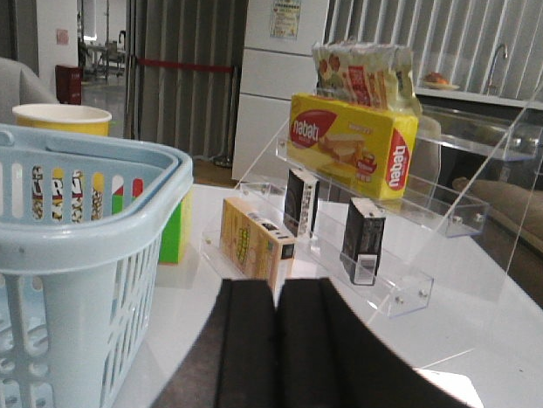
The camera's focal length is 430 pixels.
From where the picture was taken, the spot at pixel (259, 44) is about 3046 millimeters away.
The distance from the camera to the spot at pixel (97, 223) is 228 millimeters.
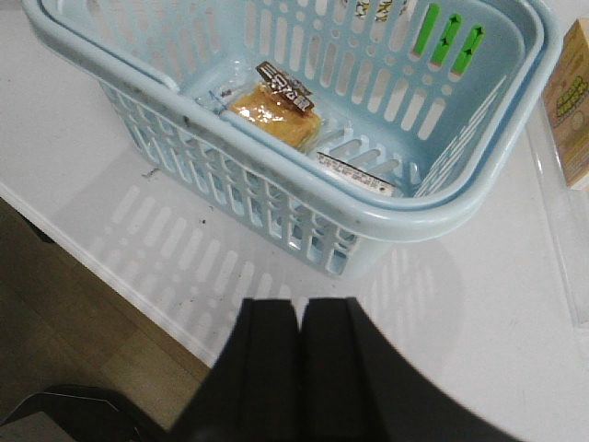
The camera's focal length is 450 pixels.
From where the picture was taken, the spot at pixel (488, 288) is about 408 millimeters away.
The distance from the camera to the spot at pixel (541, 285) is 413 millimeters.
